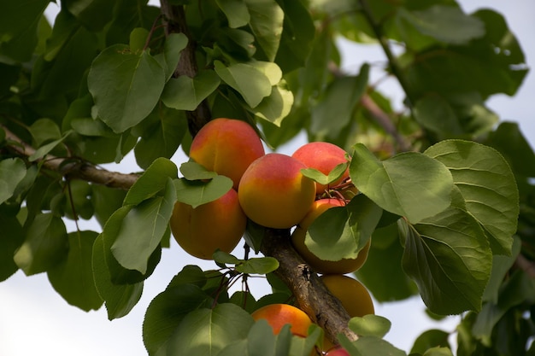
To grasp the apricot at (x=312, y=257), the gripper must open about 1.7 inches.
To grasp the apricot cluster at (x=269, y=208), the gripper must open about 4.4 inches.
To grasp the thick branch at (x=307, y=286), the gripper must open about 0.7 inches.
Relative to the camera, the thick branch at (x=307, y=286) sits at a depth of 24.7 inches.
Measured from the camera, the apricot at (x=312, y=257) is 26.0 inches away.
